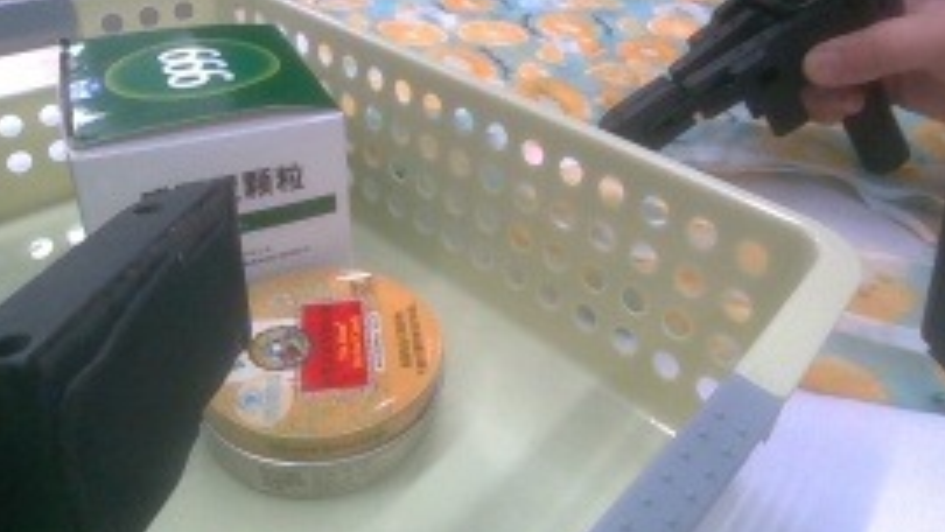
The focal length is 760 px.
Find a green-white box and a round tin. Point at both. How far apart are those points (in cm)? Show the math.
Green-white box: pixel (197, 103), depth ≈ 22.5 cm
Round tin: pixel (323, 400), depth ≈ 20.4 cm
Difference across the image ≈ 9.2 cm
Depth difference = 22.5 − 20.4 = 2.1 cm
Total distance = √(difference across the image² + depth difference²) = √(9.2² + 2.1²) = 9.4 cm
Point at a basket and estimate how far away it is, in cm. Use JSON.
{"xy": [628, 285], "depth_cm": 23.0}
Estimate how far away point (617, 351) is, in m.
0.240
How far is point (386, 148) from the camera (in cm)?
28.7
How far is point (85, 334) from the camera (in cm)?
6.2
